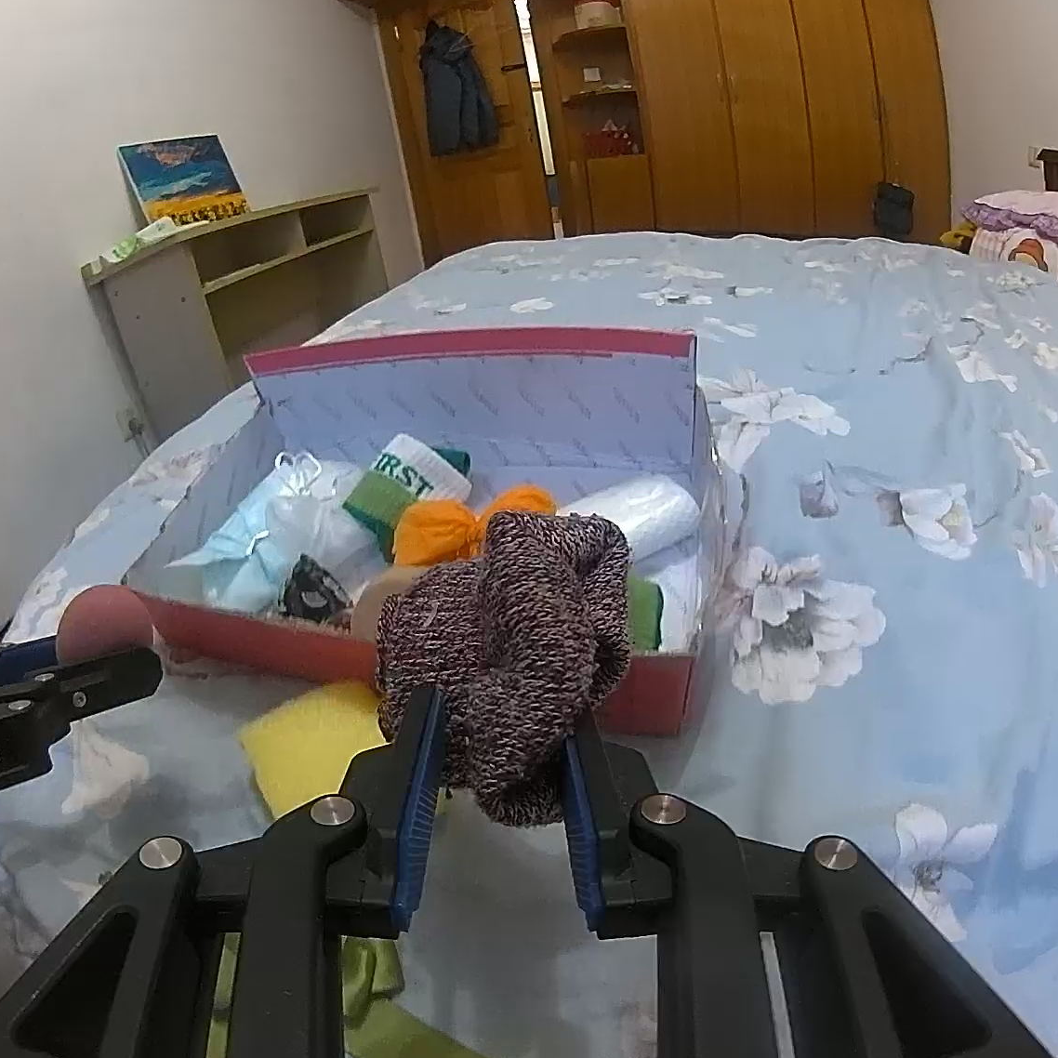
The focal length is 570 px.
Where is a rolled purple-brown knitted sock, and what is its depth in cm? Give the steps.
Pixel: (510, 618)
Edge pixels: (376, 668), (626, 668)
Size in the image = 626 - 376 = 250 px
Physical size: about 5.6 cm
Depth = focal length * physical size / size in the image = 570 * 5.6 / 250 = 12.8 cm
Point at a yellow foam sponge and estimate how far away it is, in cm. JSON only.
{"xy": [310, 739], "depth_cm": 19.9}
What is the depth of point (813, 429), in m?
0.327
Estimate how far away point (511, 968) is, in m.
0.148
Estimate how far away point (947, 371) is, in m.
0.382
